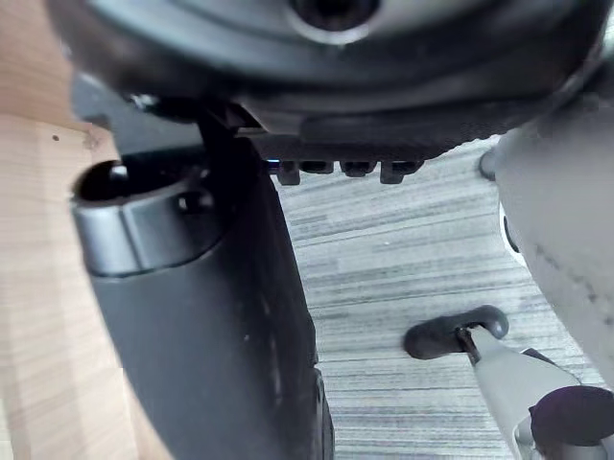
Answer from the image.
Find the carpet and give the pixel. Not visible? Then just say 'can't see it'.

(404,258)

